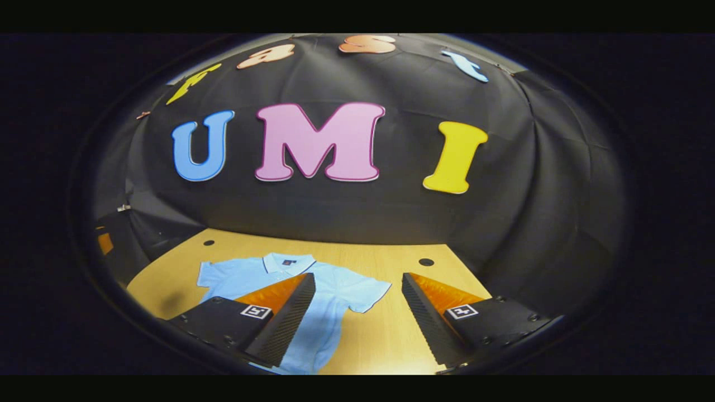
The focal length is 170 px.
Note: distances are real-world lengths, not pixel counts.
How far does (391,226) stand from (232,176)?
639 millimetres

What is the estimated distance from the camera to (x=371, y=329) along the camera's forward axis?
281 millimetres

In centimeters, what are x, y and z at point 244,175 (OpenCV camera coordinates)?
(-39.9, -15.5, 47.5)

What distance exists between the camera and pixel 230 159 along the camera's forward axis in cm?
42.5

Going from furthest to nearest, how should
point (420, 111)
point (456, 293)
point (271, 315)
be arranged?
point (420, 111)
point (456, 293)
point (271, 315)

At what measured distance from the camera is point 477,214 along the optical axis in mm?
577

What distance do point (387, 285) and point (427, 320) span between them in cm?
40.1

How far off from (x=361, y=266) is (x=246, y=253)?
441 millimetres

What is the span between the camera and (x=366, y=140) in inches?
16.74

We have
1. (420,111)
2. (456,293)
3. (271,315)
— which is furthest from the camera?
(420,111)

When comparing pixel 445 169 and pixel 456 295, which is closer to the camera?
pixel 456 295

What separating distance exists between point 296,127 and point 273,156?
125 millimetres

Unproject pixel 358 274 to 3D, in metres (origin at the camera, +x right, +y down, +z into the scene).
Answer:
(0.003, 0.206, 0.484)

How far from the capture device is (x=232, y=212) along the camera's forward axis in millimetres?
575

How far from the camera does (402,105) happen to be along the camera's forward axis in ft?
1.18

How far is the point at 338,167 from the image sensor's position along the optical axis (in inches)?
18.62

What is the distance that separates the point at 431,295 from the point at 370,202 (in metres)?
0.47

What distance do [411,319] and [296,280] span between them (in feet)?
1.09

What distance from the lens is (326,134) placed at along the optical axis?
411 mm

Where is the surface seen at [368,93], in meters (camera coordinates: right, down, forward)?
(0.029, -0.372, 0.336)

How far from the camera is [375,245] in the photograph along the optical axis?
676 millimetres

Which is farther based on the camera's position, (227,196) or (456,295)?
(227,196)

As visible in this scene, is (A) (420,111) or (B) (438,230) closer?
(A) (420,111)
